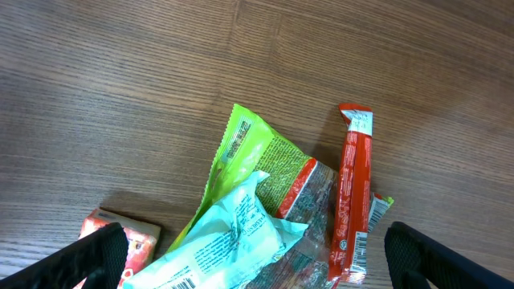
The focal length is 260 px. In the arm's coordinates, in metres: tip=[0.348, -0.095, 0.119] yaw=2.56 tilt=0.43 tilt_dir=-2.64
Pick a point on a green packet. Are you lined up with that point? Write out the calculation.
Green packet: at (254, 149)
Going straight down, the gripper lands at: (225, 175)
Error right in the picture ≈ 0.023 m
Error up in the picture ≈ 0.021 m
Picture right, in the arm's axes = (cos(yaw), sin(yaw)) = (cos(2.56), sin(2.56)) = (-0.836, 0.549)
Picture up, in the arm's axes = (-sin(yaw), cos(yaw)) = (-0.549, -0.836)
Move = error right · picture right + error up · picture up = 0.023 · (-0.836, 0.549) + 0.021 · (-0.549, -0.836) = (-0.031, -0.005) m
New position = tip + move = (0.348, -0.095) + (-0.031, -0.005) = (0.317, -0.100) m
Distance to move = √((-0.031)² + (-0.005)²) = 0.031 m
Lined up (within 0.02 m)? 0.031 ≥ 0.02, so no
